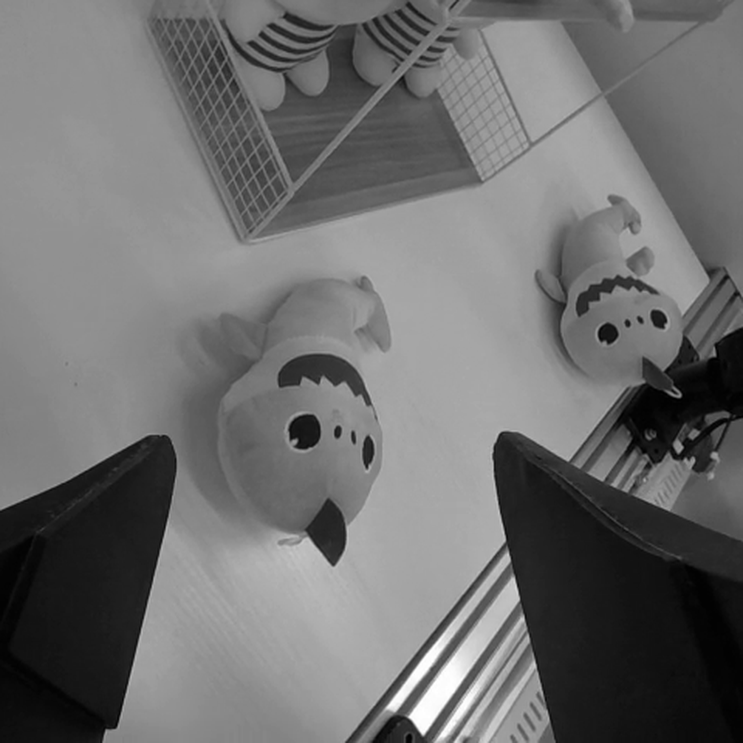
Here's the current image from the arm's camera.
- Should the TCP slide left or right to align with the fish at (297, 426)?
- Left.
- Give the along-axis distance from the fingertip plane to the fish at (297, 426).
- Approximately 12.1 cm.
